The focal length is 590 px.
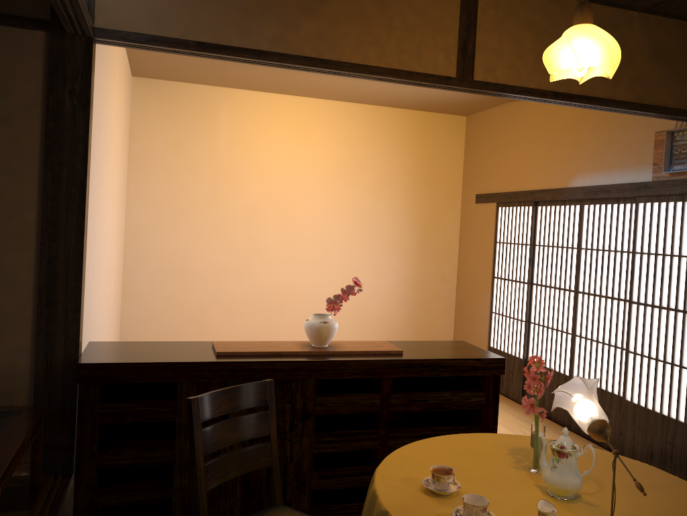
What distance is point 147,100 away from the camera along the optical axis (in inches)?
241

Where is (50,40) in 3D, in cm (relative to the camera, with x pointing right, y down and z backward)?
(-131, -89, -266)

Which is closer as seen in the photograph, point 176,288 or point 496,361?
point 496,361

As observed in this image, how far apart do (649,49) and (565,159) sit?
1.81 m

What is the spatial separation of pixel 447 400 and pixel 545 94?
1814mm

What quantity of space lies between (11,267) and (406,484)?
1947mm

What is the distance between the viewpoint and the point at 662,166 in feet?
14.1

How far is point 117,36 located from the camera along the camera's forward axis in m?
2.74

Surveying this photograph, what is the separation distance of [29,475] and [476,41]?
10.2 feet

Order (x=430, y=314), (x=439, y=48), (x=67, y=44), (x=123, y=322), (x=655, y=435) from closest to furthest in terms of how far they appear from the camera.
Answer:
(x=67, y=44)
(x=439, y=48)
(x=655, y=435)
(x=123, y=322)
(x=430, y=314)

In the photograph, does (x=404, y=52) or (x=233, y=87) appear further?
(x=233, y=87)

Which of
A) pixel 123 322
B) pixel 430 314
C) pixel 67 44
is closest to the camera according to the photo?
pixel 67 44

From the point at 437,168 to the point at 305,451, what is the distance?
15.5 ft

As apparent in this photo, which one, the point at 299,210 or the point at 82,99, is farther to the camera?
the point at 299,210

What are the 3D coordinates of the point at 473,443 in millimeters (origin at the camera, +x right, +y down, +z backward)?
(591, 919, -2706)

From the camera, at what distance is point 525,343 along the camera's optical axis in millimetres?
5856

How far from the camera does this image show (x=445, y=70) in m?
3.23

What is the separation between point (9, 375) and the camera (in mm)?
2678

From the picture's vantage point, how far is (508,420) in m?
5.33

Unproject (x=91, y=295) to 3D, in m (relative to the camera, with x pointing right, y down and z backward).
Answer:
(-1.46, 0.32, -3.45)

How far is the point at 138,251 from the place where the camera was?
6163 mm

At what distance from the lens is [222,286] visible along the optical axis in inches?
253

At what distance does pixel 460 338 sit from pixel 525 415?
1.66 metres
